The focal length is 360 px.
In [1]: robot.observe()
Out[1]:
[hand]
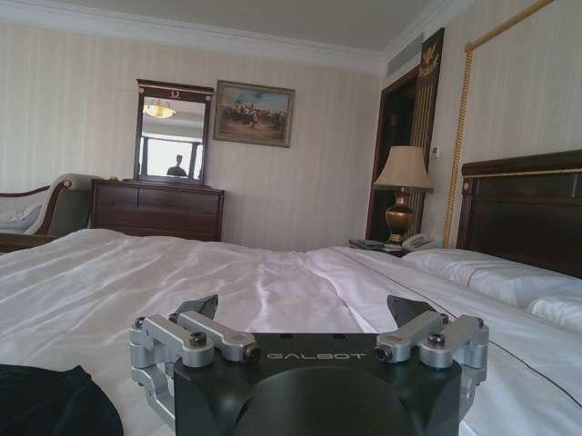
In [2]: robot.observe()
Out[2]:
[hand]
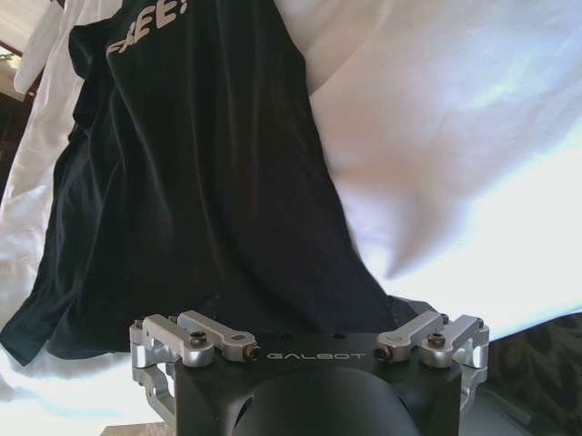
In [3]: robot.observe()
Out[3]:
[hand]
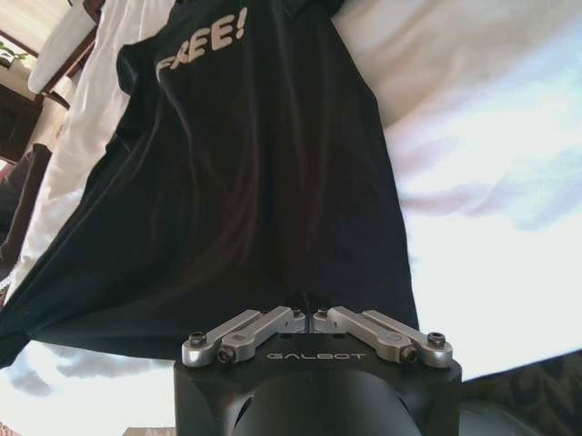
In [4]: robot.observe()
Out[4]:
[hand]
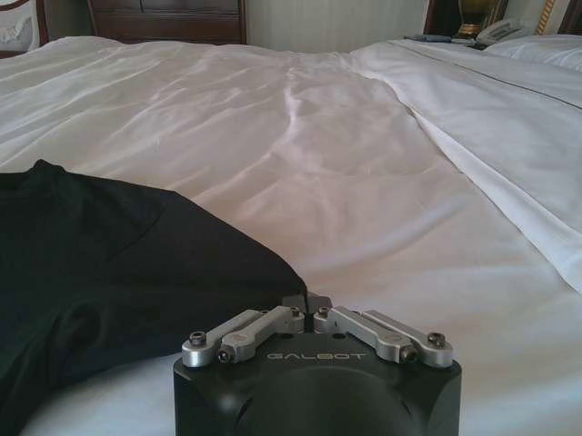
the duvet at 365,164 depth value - 0.5 m.
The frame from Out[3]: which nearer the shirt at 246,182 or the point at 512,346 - The point at 512,346.
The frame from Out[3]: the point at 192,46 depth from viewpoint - 0.5 m.
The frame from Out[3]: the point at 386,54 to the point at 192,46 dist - 0.3 m.
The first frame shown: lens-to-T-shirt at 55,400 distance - 0.4 m.
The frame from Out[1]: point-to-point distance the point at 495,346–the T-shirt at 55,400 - 0.7 m.
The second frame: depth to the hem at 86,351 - 0.3 m.
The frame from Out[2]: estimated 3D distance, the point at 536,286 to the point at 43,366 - 0.5 m.
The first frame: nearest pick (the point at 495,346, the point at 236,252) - The point at 495,346.
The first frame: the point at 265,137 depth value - 3.6 m.
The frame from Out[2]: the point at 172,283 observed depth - 0.3 m.
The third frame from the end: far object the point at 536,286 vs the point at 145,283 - The point at 145,283.
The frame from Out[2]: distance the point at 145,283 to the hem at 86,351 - 0.1 m.
